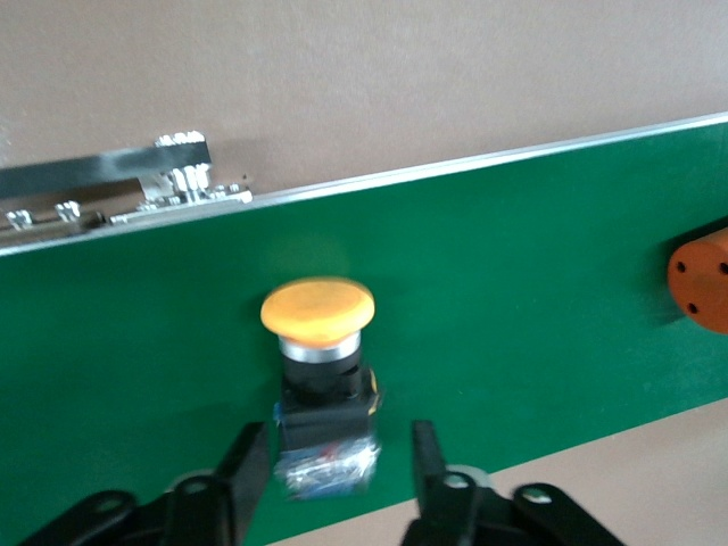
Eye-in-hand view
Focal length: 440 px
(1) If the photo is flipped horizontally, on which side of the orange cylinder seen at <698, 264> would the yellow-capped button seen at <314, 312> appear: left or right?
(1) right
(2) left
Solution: (1) right
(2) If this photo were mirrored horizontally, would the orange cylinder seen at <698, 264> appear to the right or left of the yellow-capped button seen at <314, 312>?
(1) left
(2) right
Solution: (1) left
